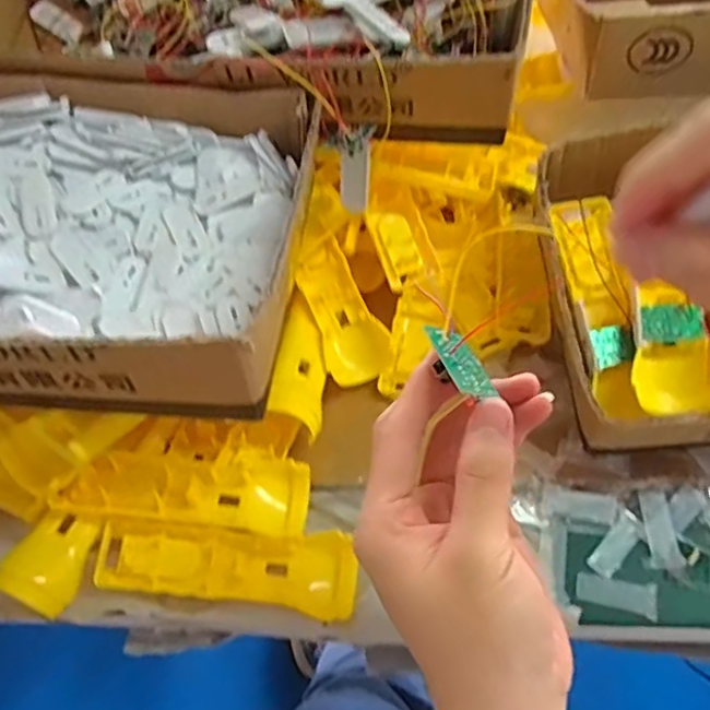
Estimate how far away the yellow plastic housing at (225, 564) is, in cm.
43.1
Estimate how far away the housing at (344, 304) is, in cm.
51.7
